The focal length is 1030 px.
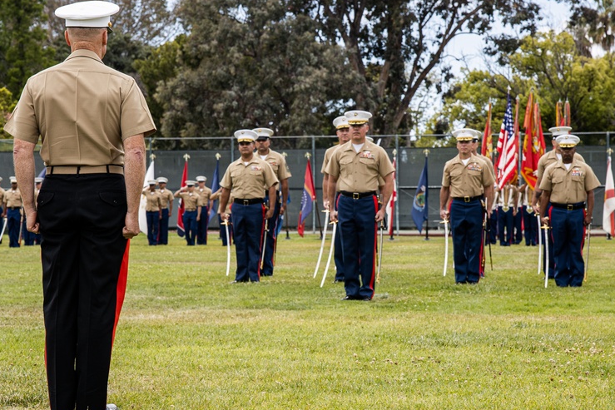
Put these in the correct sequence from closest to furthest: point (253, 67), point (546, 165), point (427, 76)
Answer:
point (546, 165) < point (253, 67) < point (427, 76)

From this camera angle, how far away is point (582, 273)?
47.7 ft

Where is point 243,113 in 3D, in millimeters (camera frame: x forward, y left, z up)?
(41019, 2557, 3653)

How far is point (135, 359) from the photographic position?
7802 millimetres

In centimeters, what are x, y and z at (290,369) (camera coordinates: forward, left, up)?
(728, 12, -116)

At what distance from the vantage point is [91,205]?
584 centimetres

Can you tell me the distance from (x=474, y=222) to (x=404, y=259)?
5814mm

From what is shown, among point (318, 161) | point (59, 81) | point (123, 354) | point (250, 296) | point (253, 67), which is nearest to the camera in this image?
point (59, 81)

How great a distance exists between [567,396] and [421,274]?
33.5 ft

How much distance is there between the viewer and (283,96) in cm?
4091

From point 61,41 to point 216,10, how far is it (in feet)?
70.3

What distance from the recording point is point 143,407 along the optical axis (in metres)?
6.05

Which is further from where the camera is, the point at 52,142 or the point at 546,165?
the point at 546,165

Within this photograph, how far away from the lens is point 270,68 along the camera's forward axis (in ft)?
132

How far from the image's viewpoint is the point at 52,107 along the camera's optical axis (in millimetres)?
5933

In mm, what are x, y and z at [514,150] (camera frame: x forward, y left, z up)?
(21820, -4399, 1166)

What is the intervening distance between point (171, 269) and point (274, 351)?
33.2 ft

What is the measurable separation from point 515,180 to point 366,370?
21.4 m

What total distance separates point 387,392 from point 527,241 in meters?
22.2

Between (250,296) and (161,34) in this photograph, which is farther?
(161,34)

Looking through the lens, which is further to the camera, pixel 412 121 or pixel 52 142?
pixel 412 121

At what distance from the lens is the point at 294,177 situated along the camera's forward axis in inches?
1384

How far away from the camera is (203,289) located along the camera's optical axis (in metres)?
13.9
